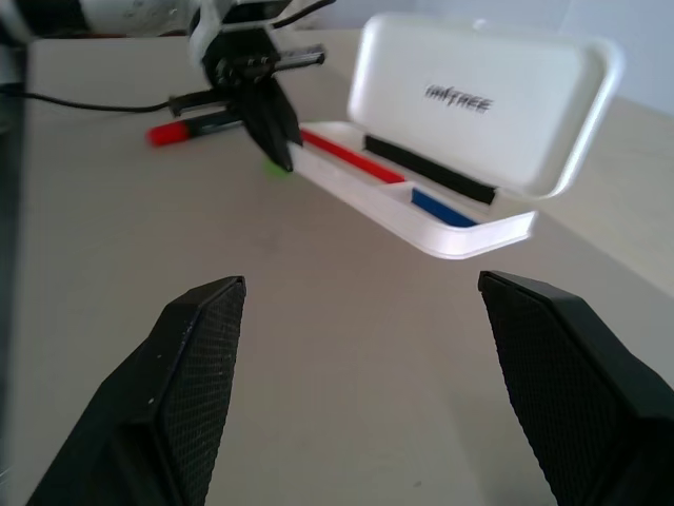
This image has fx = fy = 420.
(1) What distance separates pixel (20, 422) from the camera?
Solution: About 8.4 in from the camera.
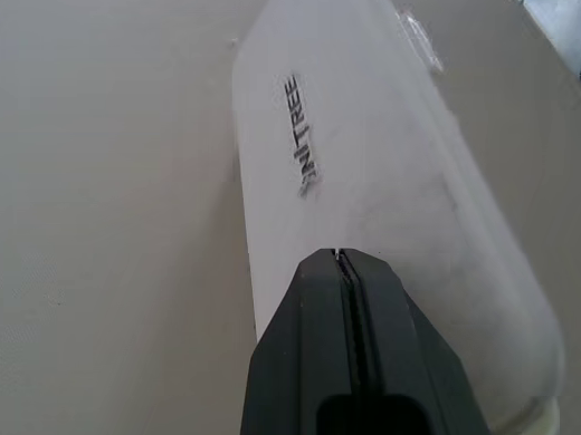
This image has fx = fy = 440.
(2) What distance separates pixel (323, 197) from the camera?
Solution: About 4.8 in from the camera.
